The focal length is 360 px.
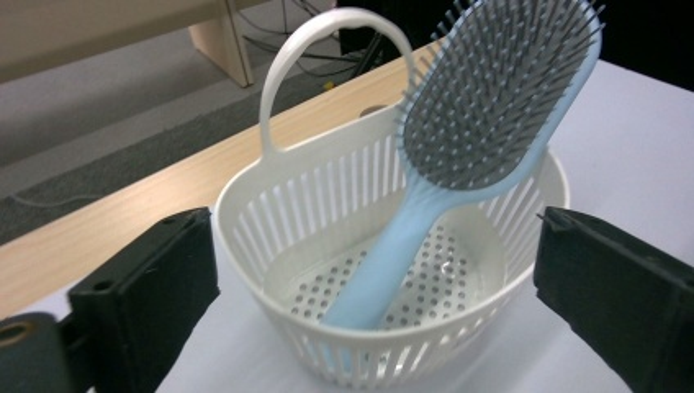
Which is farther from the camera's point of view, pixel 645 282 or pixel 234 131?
pixel 234 131

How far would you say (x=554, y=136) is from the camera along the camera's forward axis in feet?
1.103

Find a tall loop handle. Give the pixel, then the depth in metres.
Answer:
(336, 49), 1.840 metres

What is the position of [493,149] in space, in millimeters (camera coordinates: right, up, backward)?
(70, 23, -169)

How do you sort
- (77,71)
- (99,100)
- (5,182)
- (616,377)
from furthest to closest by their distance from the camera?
(77,71), (99,100), (5,182), (616,377)

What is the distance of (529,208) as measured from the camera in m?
0.188

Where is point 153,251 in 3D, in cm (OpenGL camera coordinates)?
(-3.8, -1.1, -7.0)

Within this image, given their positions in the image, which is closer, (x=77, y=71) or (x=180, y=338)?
(x=180, y=338)

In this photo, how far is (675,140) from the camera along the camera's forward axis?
0.328 metres

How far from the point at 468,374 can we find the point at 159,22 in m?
1.556

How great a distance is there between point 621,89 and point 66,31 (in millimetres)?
1517

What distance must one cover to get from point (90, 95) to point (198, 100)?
1.790 ft

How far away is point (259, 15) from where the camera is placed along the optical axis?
2.110m

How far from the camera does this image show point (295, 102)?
158.8 centimetres

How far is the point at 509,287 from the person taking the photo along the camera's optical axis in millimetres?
129

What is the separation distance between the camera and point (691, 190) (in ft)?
0.945

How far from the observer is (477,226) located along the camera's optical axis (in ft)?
0.793

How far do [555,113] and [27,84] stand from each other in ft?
7.793
